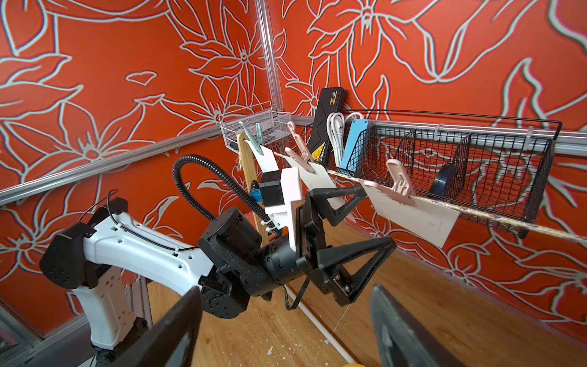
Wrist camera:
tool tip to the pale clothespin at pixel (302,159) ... 22.3 centimetres.
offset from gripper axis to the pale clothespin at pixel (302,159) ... Right 2.0 centimetres, then down 2.4 centimetres.
